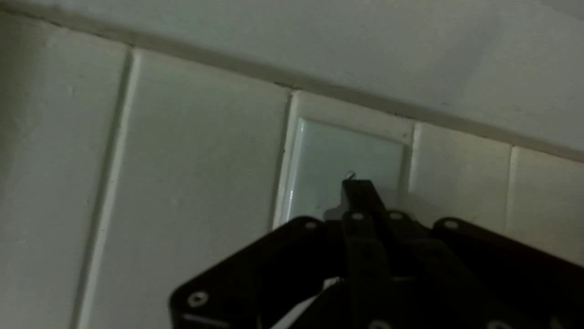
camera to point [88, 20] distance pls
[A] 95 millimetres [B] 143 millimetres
[B] 143 millimetres

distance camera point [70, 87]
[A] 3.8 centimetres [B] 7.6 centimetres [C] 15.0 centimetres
[C] 15.0 centimetres

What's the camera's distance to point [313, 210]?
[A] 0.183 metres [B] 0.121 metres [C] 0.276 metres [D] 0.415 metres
[A] 0.183 metres

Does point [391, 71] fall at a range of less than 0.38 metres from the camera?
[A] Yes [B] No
[A] Yes

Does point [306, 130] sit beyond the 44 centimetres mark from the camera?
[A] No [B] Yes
[A] No

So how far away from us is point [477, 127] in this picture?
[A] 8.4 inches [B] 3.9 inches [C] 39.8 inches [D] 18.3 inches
[A] 8.4 inches

